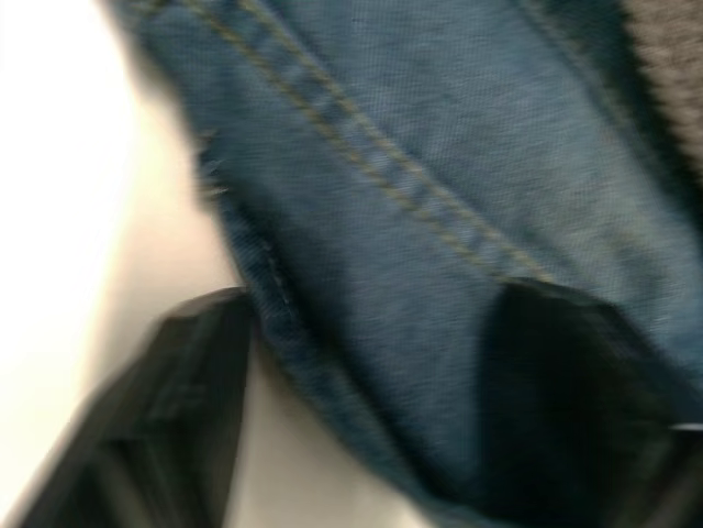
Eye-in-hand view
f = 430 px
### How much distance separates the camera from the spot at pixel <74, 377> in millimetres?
The camera is 86 mm from the spot at pixel <74, 377>.

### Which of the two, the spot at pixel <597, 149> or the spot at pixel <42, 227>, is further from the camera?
The spot at pixel <597, 149>.

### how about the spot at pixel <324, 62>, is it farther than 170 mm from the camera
Nope

